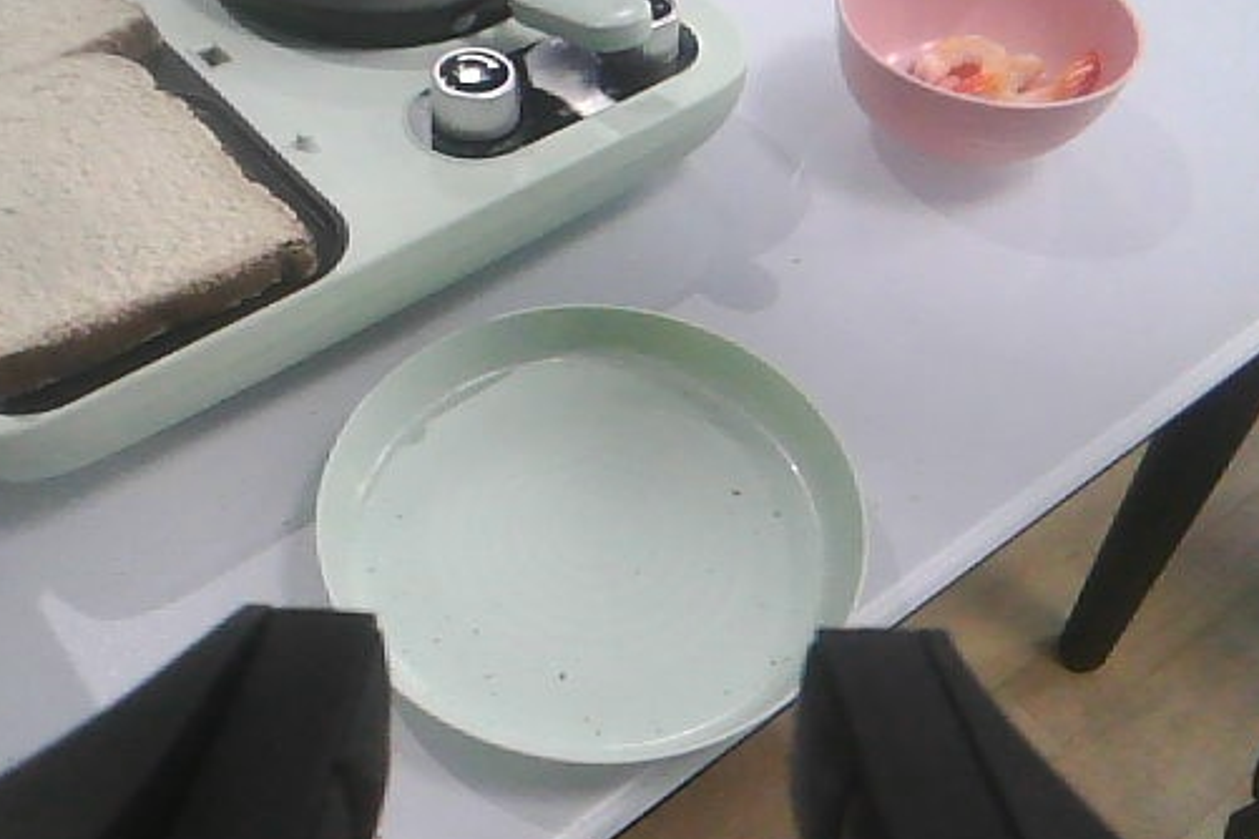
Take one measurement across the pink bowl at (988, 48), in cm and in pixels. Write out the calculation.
Actual span ≈ 13.4 cm
Endpoints: (840, 48), (1139, 48)
Apparent span = 1139 - 840 = 299 px
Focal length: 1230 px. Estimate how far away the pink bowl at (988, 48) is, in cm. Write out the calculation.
Distance from the camera = focal length × actual span / apparent span = 1230 × 13.4 / 299 = 55.1 cm
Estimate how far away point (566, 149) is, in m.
0.471
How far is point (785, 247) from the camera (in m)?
0.533
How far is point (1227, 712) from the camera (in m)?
1.316
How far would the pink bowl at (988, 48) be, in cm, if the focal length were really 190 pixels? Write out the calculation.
Distance from the camera = focal length × actual span / apparent span = 190 × 13.4 / 299 = 8.5 cm
